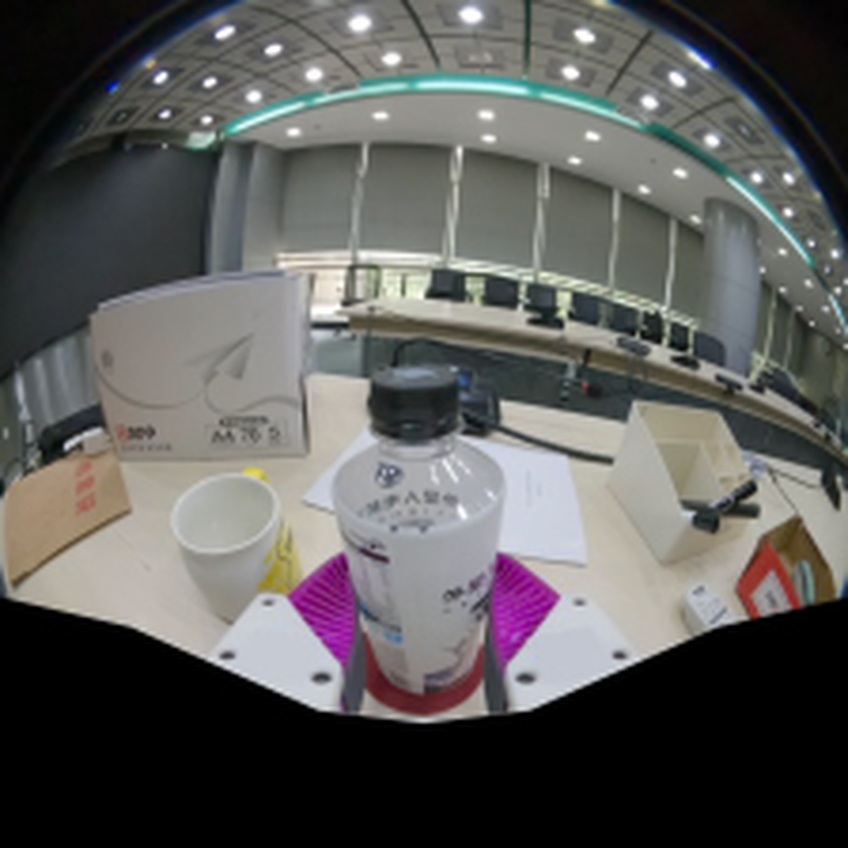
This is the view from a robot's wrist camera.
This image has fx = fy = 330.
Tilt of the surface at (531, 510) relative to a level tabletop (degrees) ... 0
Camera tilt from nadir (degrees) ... 64
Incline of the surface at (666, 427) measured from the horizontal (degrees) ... 85
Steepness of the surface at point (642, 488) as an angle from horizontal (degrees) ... 88
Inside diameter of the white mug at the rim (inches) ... 2.9
